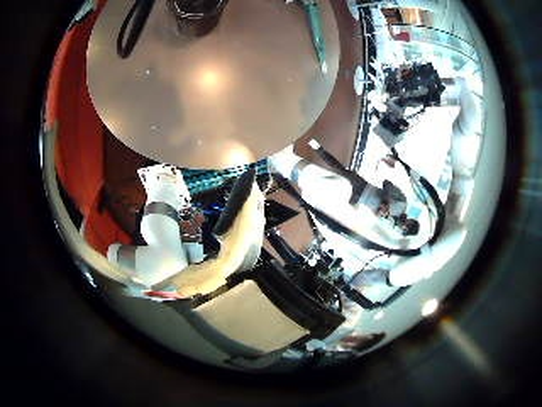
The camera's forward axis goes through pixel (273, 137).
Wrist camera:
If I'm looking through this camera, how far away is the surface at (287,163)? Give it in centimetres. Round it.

47 cm

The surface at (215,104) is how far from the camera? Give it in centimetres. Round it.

29 cm

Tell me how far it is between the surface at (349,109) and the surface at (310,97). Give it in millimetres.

2302 mm

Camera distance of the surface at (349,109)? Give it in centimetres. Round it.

227 cm

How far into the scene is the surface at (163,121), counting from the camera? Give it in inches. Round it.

9 in

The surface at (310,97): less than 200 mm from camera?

No

